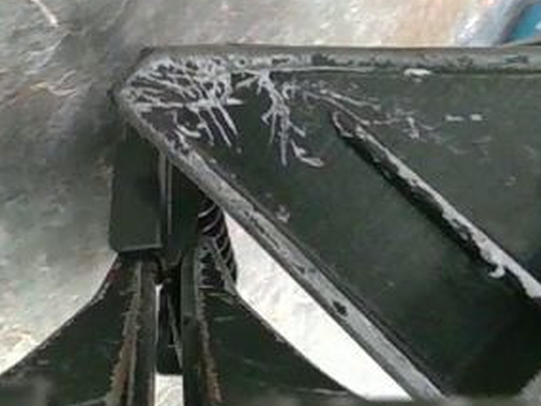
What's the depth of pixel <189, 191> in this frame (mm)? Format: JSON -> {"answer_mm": 139}
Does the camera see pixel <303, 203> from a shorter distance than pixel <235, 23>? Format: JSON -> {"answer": true}
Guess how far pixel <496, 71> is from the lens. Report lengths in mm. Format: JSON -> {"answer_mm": 121}
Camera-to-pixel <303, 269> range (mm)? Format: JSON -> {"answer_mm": 122}
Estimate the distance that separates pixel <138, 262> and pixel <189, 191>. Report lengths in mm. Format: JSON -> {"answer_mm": 19}
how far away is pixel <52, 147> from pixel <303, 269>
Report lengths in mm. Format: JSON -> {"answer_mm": 56}
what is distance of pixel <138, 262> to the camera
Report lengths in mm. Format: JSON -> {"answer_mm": 127}
